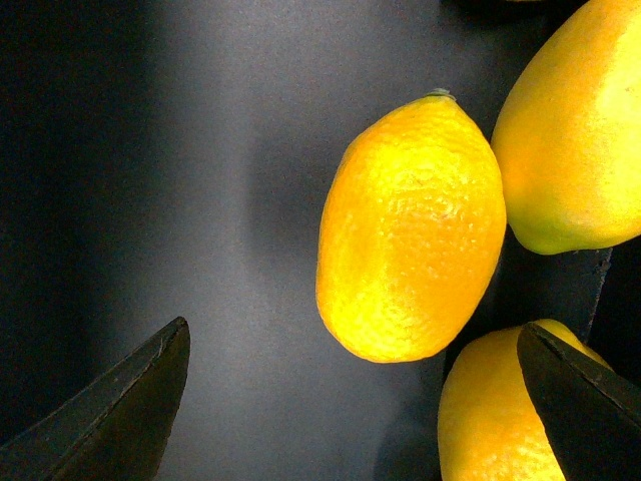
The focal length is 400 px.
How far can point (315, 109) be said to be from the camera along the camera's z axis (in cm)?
14.7

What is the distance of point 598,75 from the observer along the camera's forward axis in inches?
3.78

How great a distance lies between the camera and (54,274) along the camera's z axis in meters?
0.17

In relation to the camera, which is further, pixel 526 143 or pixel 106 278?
pixel 106 278

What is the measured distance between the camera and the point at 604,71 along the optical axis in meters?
0.10

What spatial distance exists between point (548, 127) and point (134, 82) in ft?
0.47

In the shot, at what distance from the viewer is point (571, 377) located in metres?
0.08

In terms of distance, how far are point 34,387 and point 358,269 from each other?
0.18 meters

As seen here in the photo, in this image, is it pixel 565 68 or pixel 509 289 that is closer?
pixel 565 68

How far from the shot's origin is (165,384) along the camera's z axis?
0.09m

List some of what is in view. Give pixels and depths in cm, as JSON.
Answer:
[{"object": "lemon", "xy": [412, 230], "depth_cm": 10.1}, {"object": "mango", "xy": [571, 130], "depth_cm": 10.0}]

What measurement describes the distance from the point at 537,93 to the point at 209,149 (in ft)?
0.37

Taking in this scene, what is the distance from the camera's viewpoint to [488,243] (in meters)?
0.11

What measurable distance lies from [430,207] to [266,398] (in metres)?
0.12

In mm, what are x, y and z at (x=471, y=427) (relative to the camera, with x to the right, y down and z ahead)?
(47, 57, 124)

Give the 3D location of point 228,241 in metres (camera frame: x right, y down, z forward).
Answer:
(-0.038, -0.002, 0.164)

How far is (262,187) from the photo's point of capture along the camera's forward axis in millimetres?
157
